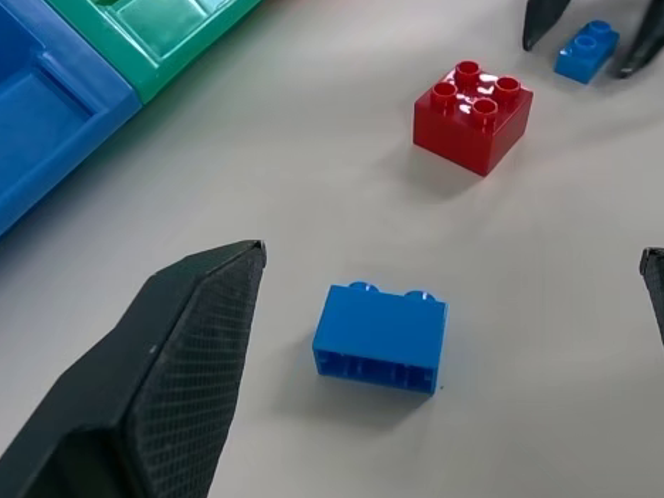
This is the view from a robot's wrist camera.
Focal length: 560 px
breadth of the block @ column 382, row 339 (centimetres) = 3.2
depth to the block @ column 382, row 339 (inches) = 5.5
